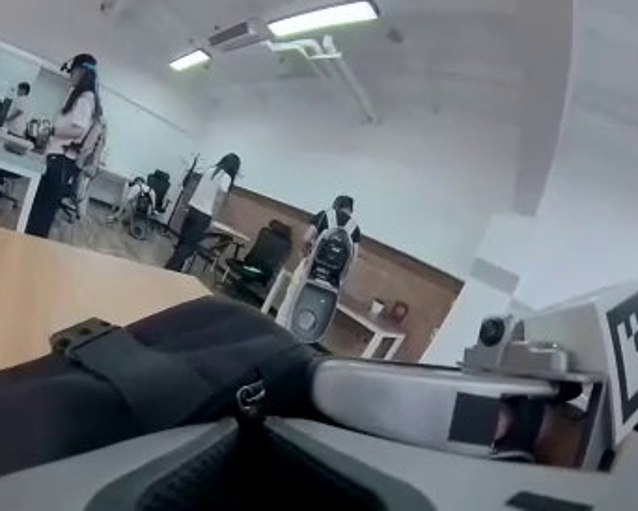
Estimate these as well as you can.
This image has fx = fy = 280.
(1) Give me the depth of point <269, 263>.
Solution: 11.6 feet
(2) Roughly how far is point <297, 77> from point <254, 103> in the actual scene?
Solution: 3.5 feet
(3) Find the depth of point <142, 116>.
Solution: 14.1 feet
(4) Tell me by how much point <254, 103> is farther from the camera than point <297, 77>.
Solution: 2.3 feet
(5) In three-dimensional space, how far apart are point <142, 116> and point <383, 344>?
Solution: 17.7 feet
